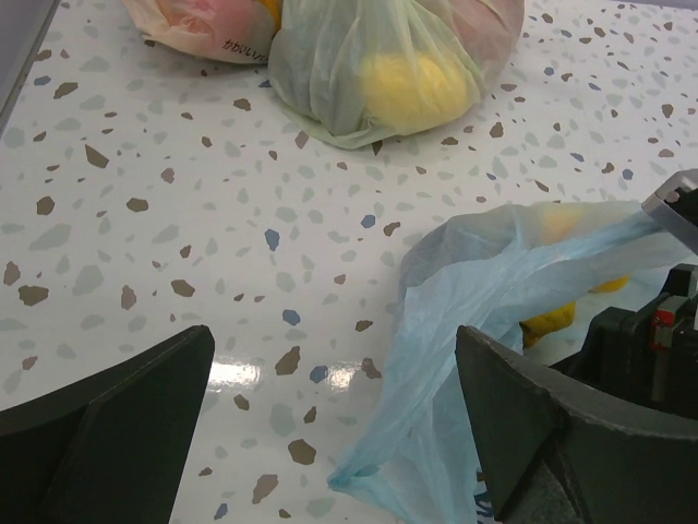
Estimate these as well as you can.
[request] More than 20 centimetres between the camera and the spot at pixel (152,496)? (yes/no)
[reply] no
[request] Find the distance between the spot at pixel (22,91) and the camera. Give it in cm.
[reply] 40.8 centimetres
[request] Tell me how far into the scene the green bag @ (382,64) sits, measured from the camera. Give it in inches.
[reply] 13.6 inches
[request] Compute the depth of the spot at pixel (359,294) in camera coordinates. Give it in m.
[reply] 0.363 metres
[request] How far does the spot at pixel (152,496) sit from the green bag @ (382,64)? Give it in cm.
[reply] 33.6 centimetres
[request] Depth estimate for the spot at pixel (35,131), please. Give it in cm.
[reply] 39.1 centimetres
